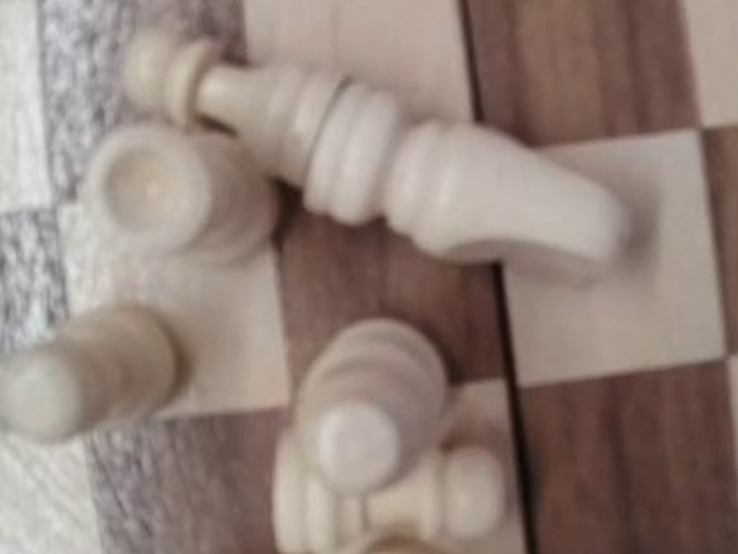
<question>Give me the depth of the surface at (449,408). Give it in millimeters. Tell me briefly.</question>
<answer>Measured from the camera, the surface at (449,408) is 121 millimeters away.</answer>
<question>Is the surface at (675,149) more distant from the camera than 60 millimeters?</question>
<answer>Yes.</answer>
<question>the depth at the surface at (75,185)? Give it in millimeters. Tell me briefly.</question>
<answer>The surface at (75,185) appears at a camera distance of 123 millimeters.</answer>
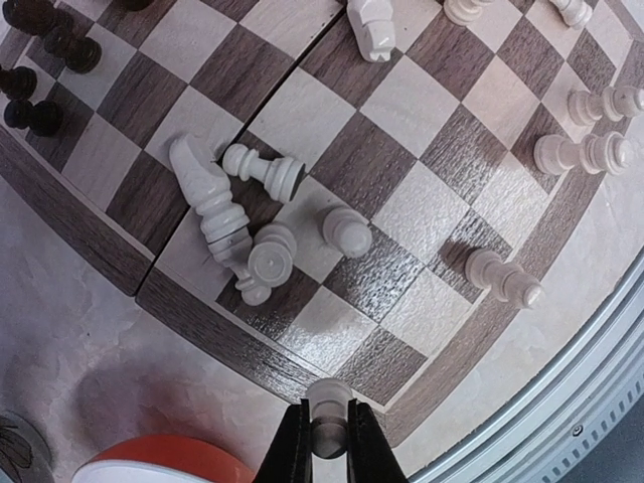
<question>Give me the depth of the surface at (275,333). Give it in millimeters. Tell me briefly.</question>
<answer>Measured from the camera, the surface at (275,333) is 140 millimeters away.</answer>
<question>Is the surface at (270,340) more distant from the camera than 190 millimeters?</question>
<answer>No.</answer>
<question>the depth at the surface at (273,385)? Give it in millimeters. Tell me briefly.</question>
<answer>The surface at (273,385) appears at a camera distance of 144 millimeters.</answer>
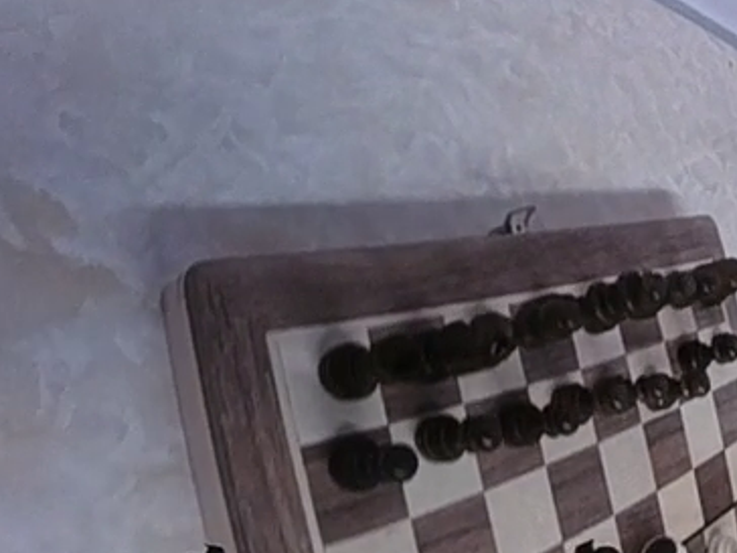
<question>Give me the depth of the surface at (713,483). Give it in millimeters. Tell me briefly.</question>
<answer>Measured from the camera, the surface at (713,483) is 298 millimeters away.</answer>
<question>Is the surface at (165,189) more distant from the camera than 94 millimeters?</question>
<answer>Yes.</answer>
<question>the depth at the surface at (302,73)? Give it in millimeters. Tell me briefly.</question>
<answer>The surface at (302,73) appears at a camera distance of 259 millimeters.</answer>
